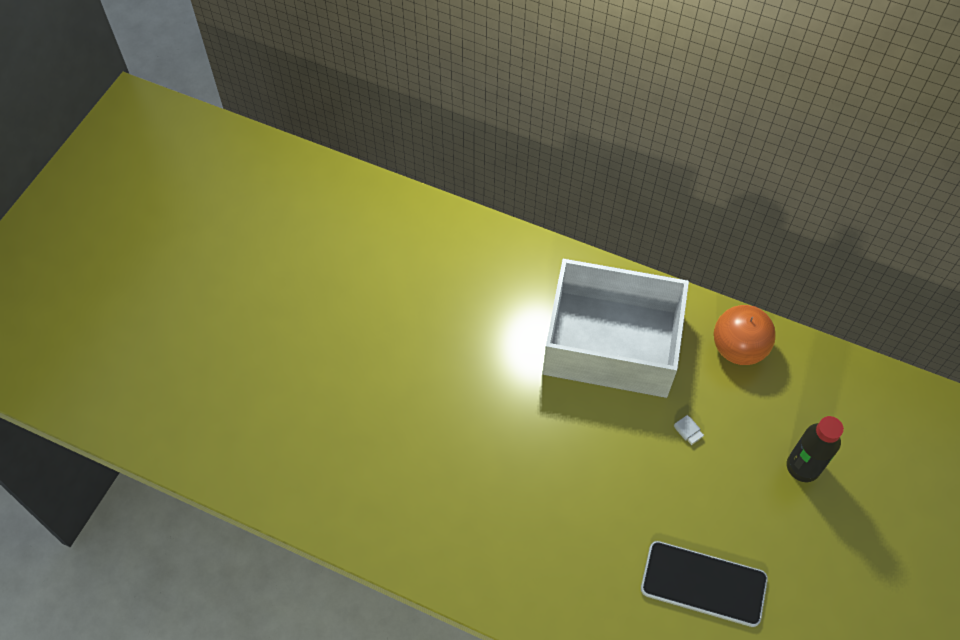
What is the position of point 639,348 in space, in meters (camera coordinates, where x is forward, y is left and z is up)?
(1.518, -0.225, -0.040)

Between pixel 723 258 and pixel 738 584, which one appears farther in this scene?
pixel 723 258

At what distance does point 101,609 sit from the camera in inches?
84.40

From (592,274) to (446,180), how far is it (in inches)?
23.98

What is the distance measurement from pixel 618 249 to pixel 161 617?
1153 millimetres

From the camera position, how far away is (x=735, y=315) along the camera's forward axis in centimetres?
146.5

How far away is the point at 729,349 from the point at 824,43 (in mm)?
420

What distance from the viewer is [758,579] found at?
4.428 feet

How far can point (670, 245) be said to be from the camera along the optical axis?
1.90 meters

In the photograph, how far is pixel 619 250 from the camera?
198.2 centimetres

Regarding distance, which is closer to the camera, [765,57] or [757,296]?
[765,57]

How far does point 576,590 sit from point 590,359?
0.983ft

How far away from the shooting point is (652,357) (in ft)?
4.96

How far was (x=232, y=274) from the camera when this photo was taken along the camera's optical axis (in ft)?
5.18

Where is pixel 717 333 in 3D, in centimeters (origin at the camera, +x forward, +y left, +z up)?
(147.7, -32.6, -1.9)

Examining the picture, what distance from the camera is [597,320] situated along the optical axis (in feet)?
5.05

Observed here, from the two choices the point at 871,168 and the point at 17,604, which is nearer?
the point at 871,168

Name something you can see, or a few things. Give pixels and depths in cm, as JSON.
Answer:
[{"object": "phone", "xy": [704, 583], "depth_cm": 134.7}, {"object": "bottle", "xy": [815, 449], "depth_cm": 134.5}]
